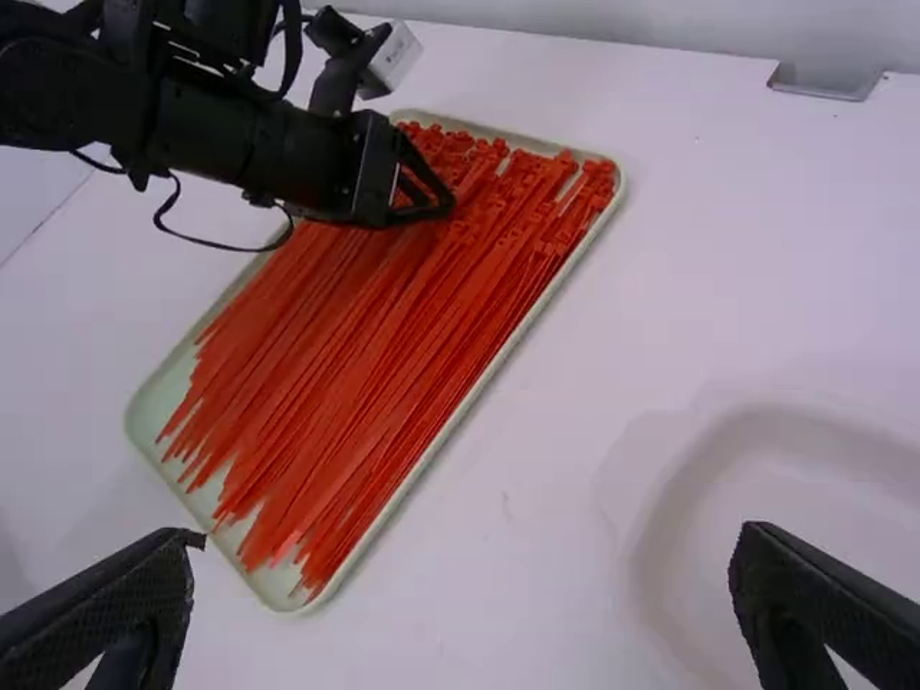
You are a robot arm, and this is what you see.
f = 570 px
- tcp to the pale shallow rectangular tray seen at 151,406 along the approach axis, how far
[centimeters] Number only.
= 32.4
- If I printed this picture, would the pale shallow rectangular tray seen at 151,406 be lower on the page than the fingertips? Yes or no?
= no
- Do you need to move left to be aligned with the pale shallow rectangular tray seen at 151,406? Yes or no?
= yes
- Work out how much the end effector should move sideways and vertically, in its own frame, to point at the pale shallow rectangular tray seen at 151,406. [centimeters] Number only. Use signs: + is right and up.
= (-25.7, -16.9)
